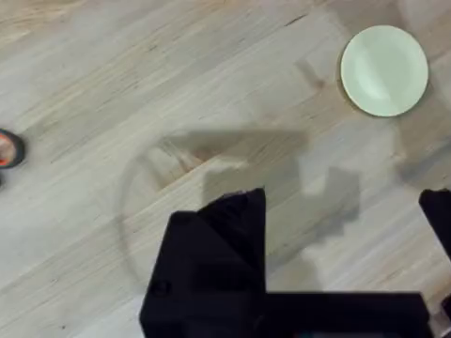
Question: How wide is the cream-yellow plate from the gripper's point of view? A rough figure will do.
Answer: 12cm

